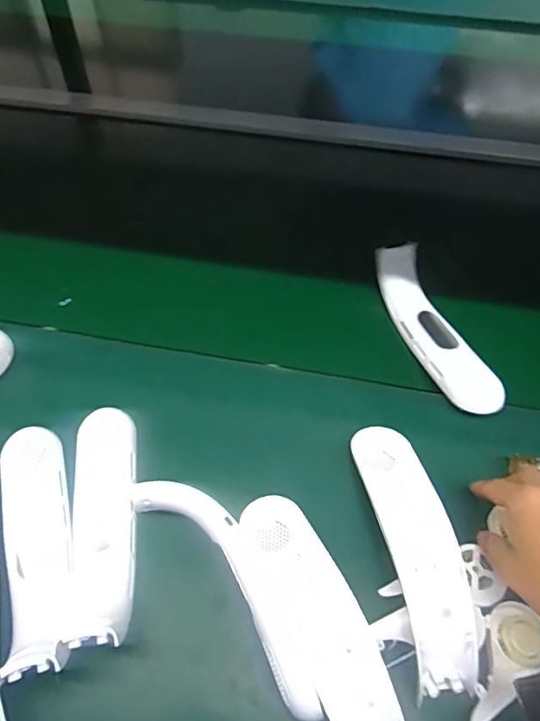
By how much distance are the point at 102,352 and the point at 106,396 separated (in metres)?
0.048

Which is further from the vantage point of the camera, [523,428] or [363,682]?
[523,428]

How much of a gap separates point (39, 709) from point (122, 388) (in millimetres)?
255

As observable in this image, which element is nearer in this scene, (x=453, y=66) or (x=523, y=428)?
(x=523, y=428)

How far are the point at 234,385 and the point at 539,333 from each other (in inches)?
13.97

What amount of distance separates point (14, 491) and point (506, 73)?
2.192 metres

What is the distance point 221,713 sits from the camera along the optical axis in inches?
14.63

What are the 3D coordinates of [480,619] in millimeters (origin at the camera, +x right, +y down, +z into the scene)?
(153, 189, 389)

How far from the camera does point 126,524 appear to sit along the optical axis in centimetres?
41.7

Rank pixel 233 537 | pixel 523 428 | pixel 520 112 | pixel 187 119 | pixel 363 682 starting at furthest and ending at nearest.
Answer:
pixel 520 112
pixel 187 119
pixel 523 428
pixel 233 537
pixel 363 682

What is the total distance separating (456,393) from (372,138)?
434mm

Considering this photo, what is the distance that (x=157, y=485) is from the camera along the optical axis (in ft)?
1.332

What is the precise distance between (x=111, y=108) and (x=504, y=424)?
70.1 cm

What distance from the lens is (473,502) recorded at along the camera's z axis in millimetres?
447

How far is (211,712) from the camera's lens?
0.373 metres

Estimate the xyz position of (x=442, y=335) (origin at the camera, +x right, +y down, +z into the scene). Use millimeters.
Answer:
(175, -27, 525)

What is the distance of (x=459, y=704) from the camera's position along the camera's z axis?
36.9 centimetres

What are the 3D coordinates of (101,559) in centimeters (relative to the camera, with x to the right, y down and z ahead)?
(-13.2, 15.4, 39.7)

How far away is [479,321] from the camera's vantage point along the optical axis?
1.979 feet

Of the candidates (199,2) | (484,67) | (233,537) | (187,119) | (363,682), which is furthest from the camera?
(484,67)

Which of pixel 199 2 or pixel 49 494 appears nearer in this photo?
pixel 49 494

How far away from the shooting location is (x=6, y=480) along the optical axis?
422 mm

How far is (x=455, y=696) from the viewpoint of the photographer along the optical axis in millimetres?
373
